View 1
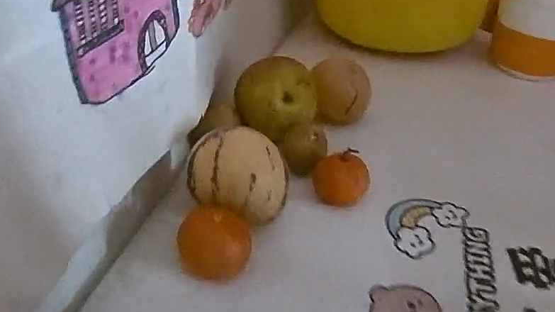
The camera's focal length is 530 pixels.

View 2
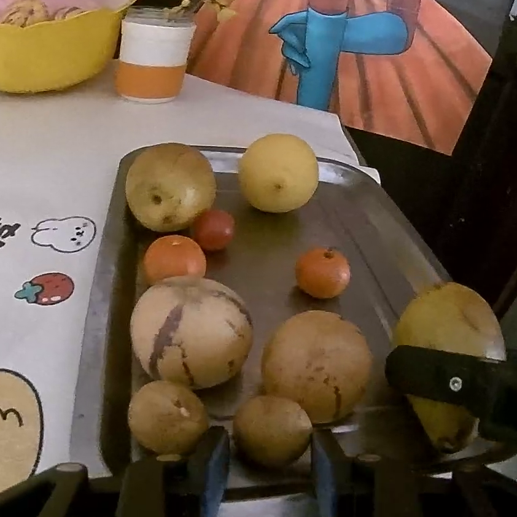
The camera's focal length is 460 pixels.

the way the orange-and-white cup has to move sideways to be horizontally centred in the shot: right.
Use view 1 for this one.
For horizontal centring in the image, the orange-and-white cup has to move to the left.
